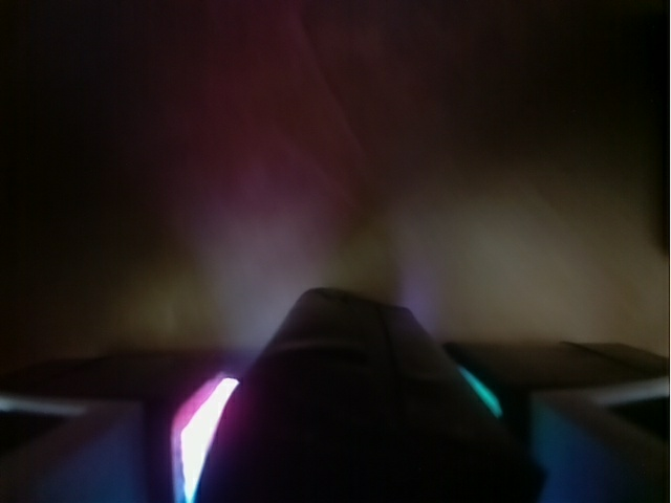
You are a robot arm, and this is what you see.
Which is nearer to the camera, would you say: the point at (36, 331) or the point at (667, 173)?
The point at (667, 173) is nearer the lens.
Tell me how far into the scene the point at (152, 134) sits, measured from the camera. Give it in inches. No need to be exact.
The point at (152, 134) sits about 4 in away.
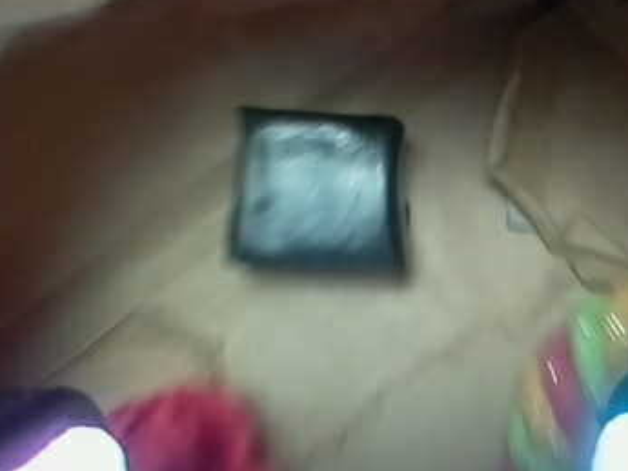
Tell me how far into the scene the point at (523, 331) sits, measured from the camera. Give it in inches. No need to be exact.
The point at (523, 331) sits about 6 in away.
